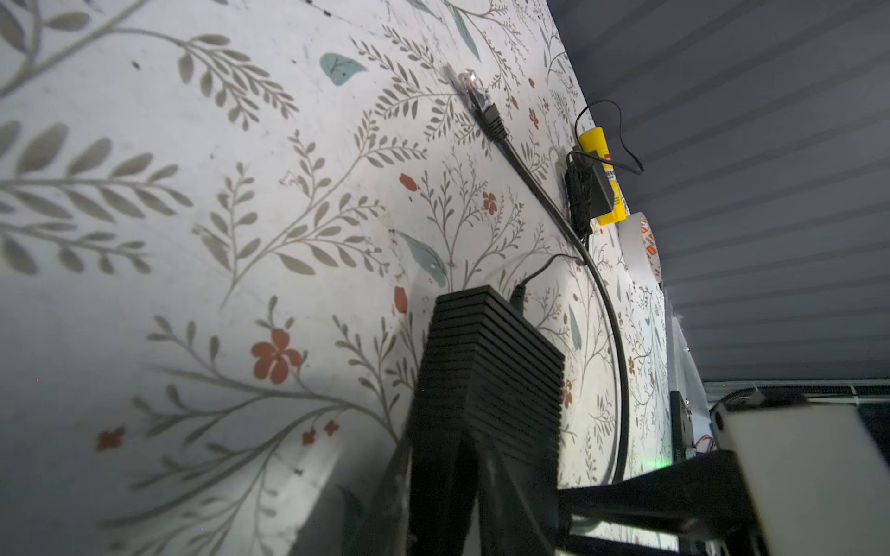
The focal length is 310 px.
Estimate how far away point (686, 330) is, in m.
0.615
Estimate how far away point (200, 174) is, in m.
0.082
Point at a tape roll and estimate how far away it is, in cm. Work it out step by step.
Position in the image: (635, 232)
Edge pixels: (629, 215), (649, 286)
Size in the image = √((649 − 629)² + (286 − 215)²) = 74 px
Actual size ≈ 8.9 cm
Depth = focal length × actual size ÷ size in the image = 310 × 8.9 ÷ 74 = 37.3 cm
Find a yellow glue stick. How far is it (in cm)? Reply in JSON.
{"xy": [591, 140], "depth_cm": 31.8}
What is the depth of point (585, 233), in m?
0.277
